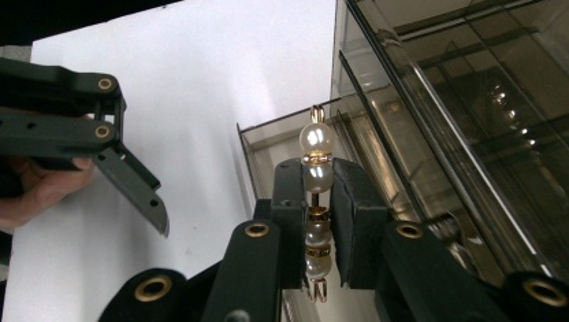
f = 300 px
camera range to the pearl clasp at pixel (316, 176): 3.3 inches
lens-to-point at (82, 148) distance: 4.8 inches
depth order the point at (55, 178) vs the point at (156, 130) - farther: the point at (156, 130)
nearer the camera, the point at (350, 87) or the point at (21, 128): the point at (21, 128)
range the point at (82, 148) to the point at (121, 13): 9.9 inches
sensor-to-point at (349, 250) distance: 2.9 inches
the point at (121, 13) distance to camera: 12.0 inches
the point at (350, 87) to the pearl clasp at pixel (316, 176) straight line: 3.5 inches
